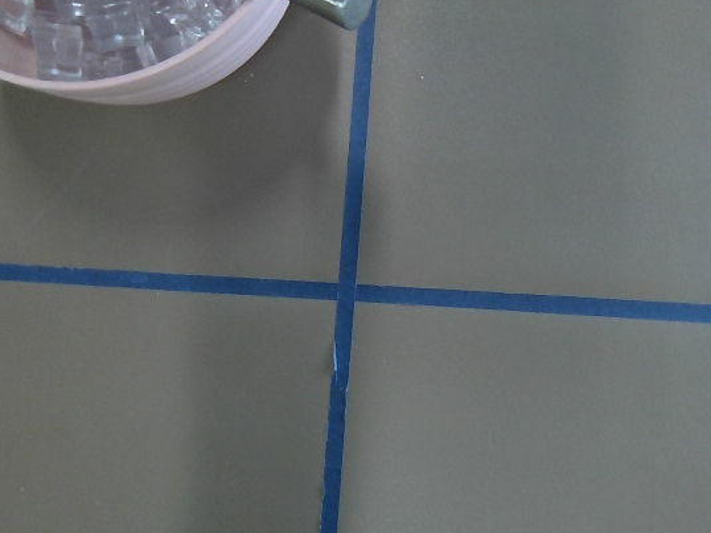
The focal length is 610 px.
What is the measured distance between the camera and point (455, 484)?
0.33 meters

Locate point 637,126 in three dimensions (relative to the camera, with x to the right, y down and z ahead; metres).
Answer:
(0.156, -0.077, 0.332)

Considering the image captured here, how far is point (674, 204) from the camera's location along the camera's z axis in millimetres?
326

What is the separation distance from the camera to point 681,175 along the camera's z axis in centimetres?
32.7

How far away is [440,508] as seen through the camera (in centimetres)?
32.6

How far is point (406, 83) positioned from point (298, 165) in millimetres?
78

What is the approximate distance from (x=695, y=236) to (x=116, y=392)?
1.094 feet

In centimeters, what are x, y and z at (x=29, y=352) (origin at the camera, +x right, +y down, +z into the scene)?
(-18.9, 5.0, 36.2)

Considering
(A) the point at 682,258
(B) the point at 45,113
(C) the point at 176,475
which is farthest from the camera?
(B) the point at 45,113

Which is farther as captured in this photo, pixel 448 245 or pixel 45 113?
pixel 45 113

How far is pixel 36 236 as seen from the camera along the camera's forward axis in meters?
0.37

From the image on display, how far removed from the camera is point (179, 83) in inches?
11.40

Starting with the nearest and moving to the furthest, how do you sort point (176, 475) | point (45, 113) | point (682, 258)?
point (682, 258), point (176, 475), point (45, 113)

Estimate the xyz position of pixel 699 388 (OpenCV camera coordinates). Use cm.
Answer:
(18.3, 6.5, 31.6)

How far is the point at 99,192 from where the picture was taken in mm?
366

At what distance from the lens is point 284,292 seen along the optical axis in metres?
0.35

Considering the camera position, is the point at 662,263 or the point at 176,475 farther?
the point at 176,475

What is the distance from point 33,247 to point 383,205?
207 millimetres

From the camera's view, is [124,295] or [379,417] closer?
[379,417]

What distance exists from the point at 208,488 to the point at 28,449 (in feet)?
0.35

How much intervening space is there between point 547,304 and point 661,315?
6.1cm

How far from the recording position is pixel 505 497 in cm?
32.2

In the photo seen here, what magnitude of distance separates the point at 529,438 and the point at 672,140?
0.18 m
